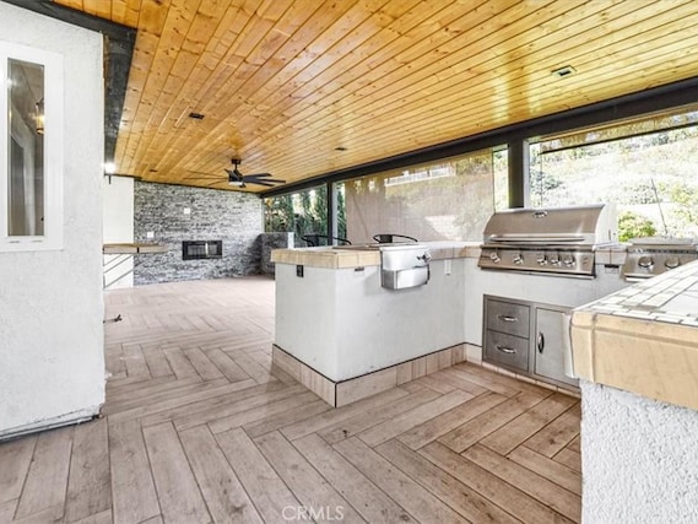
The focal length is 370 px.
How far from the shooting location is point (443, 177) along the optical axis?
4.76 metres

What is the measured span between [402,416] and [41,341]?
2053mm

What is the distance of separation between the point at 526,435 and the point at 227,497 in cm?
152

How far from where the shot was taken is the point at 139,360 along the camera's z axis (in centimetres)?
329

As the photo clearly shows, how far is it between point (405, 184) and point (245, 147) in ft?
7.53

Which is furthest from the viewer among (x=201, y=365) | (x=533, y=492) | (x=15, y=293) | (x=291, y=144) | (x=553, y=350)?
(x=291, y=144)

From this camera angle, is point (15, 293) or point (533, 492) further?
point (15, 293)

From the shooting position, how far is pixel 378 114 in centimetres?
369

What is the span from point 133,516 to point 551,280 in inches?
104

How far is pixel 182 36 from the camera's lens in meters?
2.36

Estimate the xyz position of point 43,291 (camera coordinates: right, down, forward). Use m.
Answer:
(-1.66, 0.16, 2.09)

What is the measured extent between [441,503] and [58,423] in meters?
2.09

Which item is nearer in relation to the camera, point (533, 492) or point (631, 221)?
point (533, 492)

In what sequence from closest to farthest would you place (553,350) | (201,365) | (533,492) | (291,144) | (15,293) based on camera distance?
(533,492) → (15,293) → (553,350) → (201,365) → (291,144)

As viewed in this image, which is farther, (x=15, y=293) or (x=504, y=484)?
(x=15, y=293)

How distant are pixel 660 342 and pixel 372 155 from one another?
5325 millimetres

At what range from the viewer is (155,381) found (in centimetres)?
281

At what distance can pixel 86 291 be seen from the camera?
220cm

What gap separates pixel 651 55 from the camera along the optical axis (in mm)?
2329

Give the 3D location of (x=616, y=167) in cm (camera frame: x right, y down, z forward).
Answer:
(245, -86, 328)

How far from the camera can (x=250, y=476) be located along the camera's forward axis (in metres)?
1.68

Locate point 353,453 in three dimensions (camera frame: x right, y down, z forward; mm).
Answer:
(27, 948, 1839)

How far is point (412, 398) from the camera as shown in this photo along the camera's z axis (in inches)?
95.7
